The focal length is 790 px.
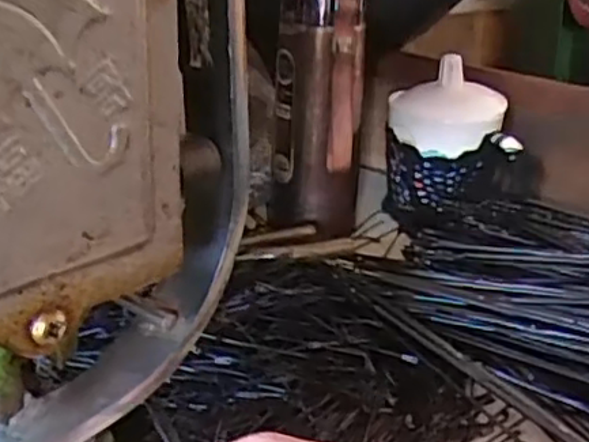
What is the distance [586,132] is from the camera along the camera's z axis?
1.985ft

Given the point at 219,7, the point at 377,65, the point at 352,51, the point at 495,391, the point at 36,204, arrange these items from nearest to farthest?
the point at 36,204, the point at 219,7, the point at 495,391, the point at 352,51, the point at 377,65

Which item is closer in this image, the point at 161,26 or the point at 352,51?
the point at 161,26

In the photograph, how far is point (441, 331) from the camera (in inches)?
17.50

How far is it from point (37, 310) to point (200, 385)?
0.650 ft

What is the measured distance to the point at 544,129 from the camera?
0.619 meters

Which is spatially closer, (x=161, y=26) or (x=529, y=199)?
(x=161, y=26)

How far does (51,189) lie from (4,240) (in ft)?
0.051

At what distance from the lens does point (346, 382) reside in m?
0.411

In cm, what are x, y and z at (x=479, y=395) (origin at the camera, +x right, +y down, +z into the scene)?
(9.6, 9.0, 40.8)

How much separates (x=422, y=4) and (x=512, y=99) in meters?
0.121

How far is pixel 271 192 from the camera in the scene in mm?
664

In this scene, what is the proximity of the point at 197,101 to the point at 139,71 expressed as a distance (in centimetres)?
6.8

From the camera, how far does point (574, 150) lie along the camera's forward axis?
61.1 centimetres

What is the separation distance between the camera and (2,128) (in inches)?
6.96

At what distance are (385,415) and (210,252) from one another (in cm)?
16.4

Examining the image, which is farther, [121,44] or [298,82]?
[298,82]

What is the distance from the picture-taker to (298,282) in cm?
45.7

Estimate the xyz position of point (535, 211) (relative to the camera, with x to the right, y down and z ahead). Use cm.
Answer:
(17.4, -0.7, 56.1)

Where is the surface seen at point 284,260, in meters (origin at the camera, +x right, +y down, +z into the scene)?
(-0.005, 0.024, 0.482)

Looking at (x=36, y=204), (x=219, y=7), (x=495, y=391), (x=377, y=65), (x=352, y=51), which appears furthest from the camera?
(x=377, y=65)

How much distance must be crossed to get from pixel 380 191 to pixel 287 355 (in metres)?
0.367

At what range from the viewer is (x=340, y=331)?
0.435 m
